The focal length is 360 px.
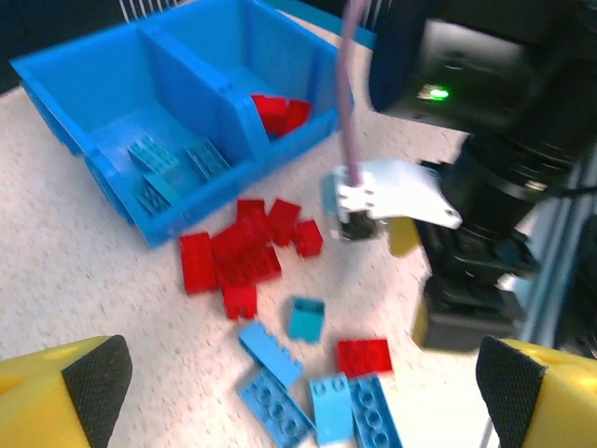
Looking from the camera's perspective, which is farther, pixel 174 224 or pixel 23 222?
pixel 23 222

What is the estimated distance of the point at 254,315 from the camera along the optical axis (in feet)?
1.156

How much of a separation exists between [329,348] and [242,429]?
0.105 metres

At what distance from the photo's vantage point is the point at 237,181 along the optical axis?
396 mm

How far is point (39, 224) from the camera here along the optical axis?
1.322 feet

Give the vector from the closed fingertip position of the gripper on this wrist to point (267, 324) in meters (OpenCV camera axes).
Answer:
(-0.032, 0.066, 0.268)

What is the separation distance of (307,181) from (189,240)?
0.547ft

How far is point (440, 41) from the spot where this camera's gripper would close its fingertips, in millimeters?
126

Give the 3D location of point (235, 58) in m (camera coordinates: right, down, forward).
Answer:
(-0.099, -0.260, 0.569)

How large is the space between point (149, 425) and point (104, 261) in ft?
0.566

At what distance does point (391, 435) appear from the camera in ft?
0.975

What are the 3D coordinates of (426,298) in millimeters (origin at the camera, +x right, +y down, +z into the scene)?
(77, 45, 216)

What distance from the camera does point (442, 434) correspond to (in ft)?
1.046

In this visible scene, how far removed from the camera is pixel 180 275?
382mm

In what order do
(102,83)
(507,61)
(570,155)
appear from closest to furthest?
(507,61) → (570,155) → (102,83)

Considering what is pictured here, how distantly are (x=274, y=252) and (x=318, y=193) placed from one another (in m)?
0.113

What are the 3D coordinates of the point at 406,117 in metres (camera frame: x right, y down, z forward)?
(0.049, -0.049, 0.166)

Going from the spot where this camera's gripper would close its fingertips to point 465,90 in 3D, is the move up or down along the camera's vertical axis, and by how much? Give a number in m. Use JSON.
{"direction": "up", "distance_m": 0.090}

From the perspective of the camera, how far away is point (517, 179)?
7.40 inches

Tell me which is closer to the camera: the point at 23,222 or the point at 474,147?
the point at 474,147

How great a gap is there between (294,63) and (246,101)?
6.29 inches

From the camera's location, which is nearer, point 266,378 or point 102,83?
point 266,378

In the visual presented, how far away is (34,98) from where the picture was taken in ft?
1.231

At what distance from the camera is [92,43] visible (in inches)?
16.30

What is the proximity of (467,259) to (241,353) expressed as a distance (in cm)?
23.1

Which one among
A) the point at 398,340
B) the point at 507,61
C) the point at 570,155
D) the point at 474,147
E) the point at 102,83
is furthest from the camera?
the point at 102,83

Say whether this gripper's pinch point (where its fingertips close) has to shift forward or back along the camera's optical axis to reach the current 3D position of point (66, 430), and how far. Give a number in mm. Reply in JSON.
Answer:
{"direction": "back", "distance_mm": 23}
